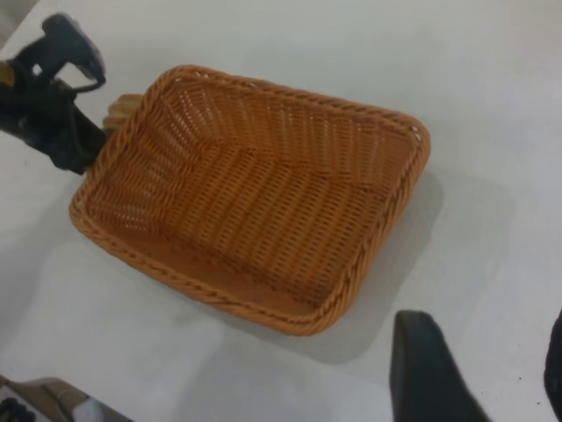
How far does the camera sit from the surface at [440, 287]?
447 mm

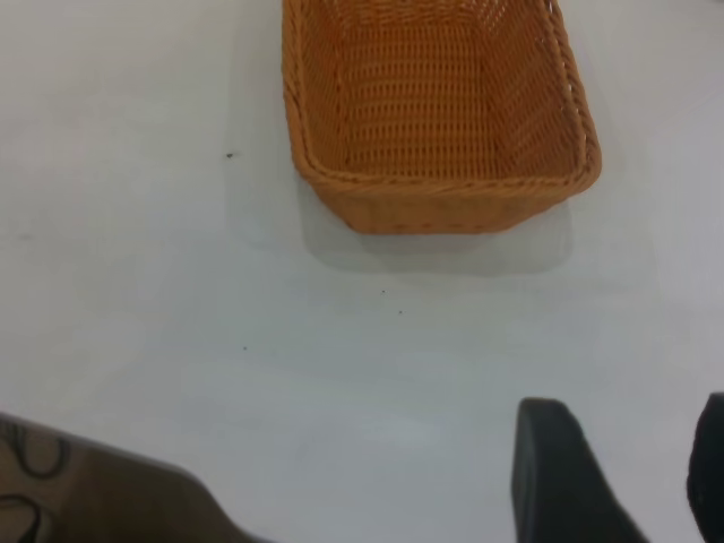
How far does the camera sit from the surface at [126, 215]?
512 mm

